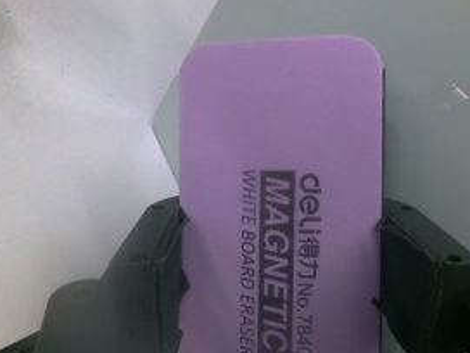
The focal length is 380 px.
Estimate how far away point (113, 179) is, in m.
0.174
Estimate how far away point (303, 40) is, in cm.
8.3
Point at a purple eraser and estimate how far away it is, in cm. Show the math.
Pixel: (282, 96)
Edges: (190, 222), (375, 224)
Size in the image = √((375 - 190)² + (224 - 222)²) = 185 px
True size ≈ 4.0 cm
Distance from the camera = focal length × true size / size in the image = 380 × 4.0 / 185 = 8.2 cm
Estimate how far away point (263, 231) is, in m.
0.080
